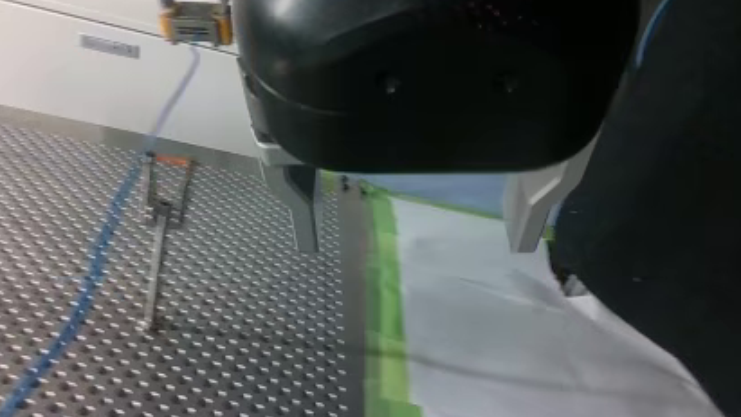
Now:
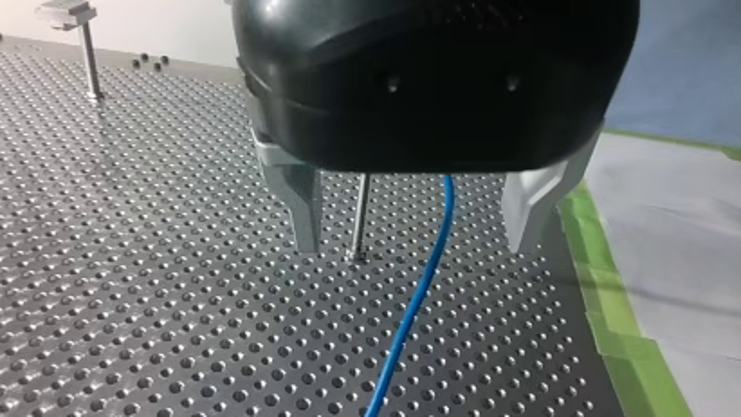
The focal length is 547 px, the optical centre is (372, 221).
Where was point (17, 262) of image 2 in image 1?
out of view
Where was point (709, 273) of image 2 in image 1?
[487, 341]
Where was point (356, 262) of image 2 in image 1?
[148, 333]
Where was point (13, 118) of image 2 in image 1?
out of view
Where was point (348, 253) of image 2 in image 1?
[141, 323]
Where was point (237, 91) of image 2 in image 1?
[64, 144]
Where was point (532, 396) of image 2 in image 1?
out of view
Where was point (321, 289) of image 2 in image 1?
[103, 362]
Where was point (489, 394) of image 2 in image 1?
out of view
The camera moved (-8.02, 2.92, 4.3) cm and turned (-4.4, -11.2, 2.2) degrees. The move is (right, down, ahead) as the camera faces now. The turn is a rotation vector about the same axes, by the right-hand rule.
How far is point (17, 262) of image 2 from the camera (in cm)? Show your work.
Same point in image 1: out of view, so can't triangulate
Depth by eye ≈ 41.8 cm
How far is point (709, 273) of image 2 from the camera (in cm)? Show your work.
Same point in image 1: (487, 341)
Lens distortion: small
With the camera's turn undone = (487, 341) rotated by (4.4, 11.2, -2.2) degrees = (607, 297)
Parallax in x = 607 − 709 = -102 px
Pixels from centre = 607 − 372 = 235 px
Depth = (focal length × move right − pixels from centre × move ahead) / parallax = (547 × (-8.02) − 235 × 4.3) / (-102) = (-4386.94 − 1010.5) / (-102) = -5397.44 / (-102) = 52.9 cm
